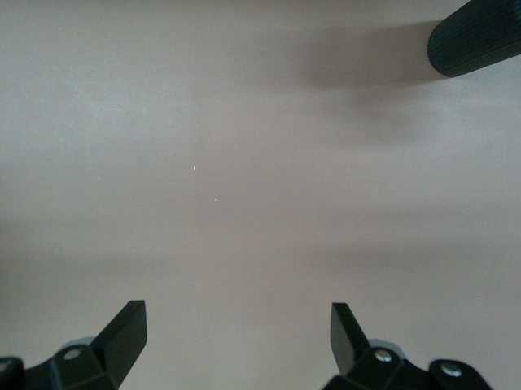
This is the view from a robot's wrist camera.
Operator: To reach the black cylinder, how far do I go left or right, up or down, forward or back? Use cm.
Robot: Right: 28.2cm, then up: 23.0cm, then forward: 24.6cm
